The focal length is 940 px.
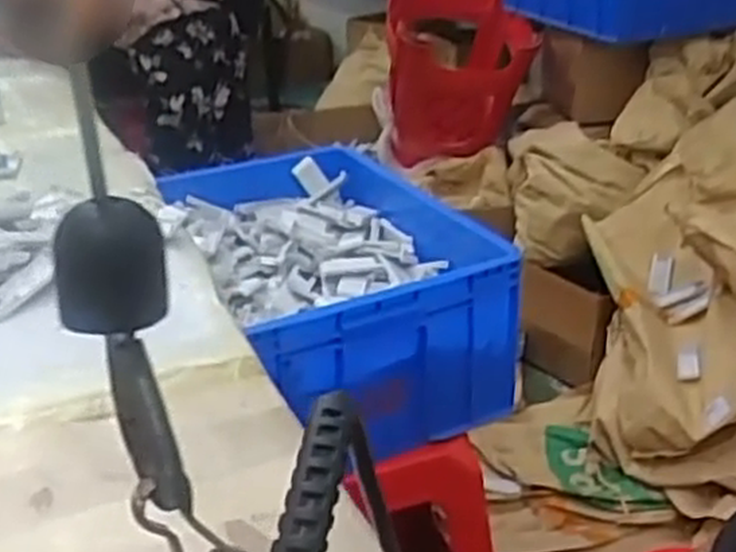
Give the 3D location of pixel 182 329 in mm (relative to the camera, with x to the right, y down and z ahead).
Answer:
(-168, 48, 864)

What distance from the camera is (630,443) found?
1581 millimetres

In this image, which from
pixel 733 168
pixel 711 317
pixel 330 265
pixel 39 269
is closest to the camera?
pixel 39 269

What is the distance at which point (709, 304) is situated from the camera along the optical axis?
163.4 cm

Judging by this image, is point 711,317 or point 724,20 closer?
point 711,317

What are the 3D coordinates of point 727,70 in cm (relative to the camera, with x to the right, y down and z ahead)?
(82.0, -46.8, 209.7)

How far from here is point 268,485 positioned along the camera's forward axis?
0.65 metres

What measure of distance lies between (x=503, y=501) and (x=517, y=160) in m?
0.85

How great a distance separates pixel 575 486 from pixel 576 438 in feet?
0.39

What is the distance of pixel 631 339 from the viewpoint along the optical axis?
1785mm

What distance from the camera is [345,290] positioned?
49.52 inches

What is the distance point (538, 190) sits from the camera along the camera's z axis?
6.646 ft

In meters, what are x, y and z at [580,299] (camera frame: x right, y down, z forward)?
(0.457, 0.051, 1.999)

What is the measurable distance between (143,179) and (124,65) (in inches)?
35.44

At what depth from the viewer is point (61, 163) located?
1.34m

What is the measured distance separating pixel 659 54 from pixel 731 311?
2.545 ft

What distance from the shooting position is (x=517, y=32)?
7.665 feet

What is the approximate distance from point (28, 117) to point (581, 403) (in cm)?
114.3

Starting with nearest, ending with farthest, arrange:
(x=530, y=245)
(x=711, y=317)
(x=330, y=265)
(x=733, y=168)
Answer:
(x=330, y=265), (x=711, y=317), (x=733, y=168), (x=530, y=245)

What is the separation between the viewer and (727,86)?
6.830ft

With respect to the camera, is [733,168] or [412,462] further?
[733,168]

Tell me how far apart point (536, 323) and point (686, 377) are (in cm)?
46.0
